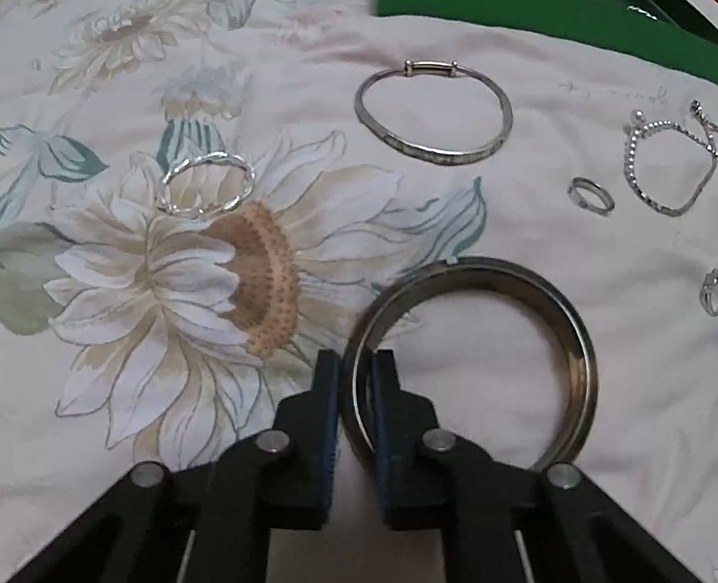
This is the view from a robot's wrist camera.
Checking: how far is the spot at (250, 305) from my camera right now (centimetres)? Approx. 11.6 centimetres.
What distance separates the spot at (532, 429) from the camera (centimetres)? Approx. 10.2 centimetres.
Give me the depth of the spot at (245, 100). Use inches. Approx. 6.4 inches.
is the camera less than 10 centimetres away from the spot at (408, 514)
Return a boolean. True
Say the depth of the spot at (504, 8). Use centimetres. Approx. 18.8 centimetres.
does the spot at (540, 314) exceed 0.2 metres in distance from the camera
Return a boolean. False
